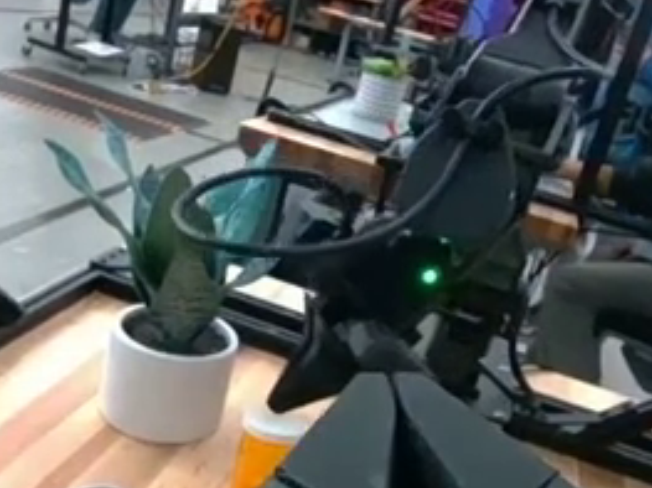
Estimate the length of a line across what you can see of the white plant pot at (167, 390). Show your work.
Actual span ≈ 9.5 cm
Opposite edges: (104, 366), (226, 389)
Span in pixels = √((226 - 104)² + (389 - 366)²) = 124 px
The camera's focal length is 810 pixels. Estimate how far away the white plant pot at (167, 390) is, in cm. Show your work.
Depth = focal length · actual span / span in pixels = 810 · 9.5 / 124 = 62.1 cm
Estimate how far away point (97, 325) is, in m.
0.769
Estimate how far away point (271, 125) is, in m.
1.958
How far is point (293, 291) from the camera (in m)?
0.963
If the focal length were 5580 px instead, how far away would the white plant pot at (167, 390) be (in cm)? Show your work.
Depth = focal length · actual span / span in pixels = 5580 · 9.5 / 124 = 427.5 cm
